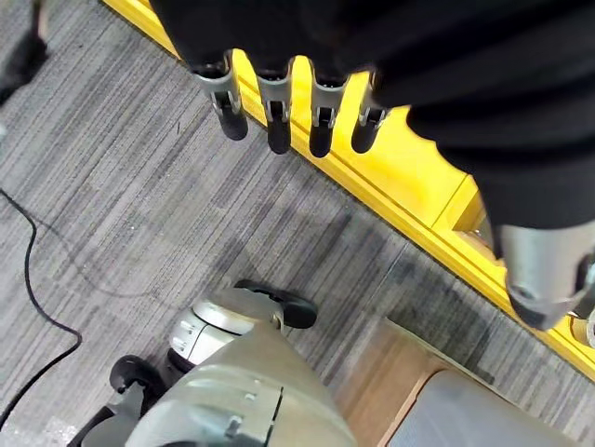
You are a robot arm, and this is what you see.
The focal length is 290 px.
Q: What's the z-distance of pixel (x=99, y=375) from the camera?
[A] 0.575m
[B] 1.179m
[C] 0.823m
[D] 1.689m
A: [A] 0.575m
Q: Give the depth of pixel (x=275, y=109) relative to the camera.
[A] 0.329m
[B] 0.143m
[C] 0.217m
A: [B] 0.143m
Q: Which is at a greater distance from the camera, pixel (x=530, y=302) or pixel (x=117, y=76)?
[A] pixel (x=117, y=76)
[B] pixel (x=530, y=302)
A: [A] pixel (x=117, y=76)
